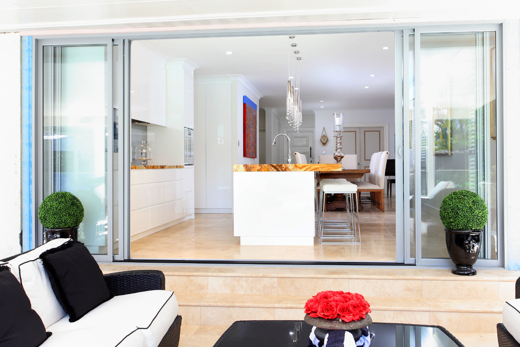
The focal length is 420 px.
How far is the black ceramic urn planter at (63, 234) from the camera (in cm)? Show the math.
Opposite edges: (44, 235), (77, 233)
Physical size ≈ 27.4 cm
Size in pixels = √((77 - 44)² + (235 - 233)²) = 33 px
Depth = focal length × physical size / size in pixels = 420 × 27.4 / 33 = 348.7 cm
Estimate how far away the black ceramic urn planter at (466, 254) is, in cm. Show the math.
Opposite edges: (462, 230), (462, 275)
Physical size ≈ 33.6 cm
Size in pixels = 275 - 230 = 45 px
Depth = focal length × physical size / size in pixels = 420 × 33.6 / 45 = 313.6 cm
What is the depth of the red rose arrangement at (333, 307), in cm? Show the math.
Opposite edges: (306, 302), (370, 310)
Physical size ≈ 23.0 cm
Size in pixels = √((370 - 306)² + (310 - 302)²) = 64 px
Depth = focal length × physical size / size in pixels = 420 × 23.0 / 64 = 150.9 cm
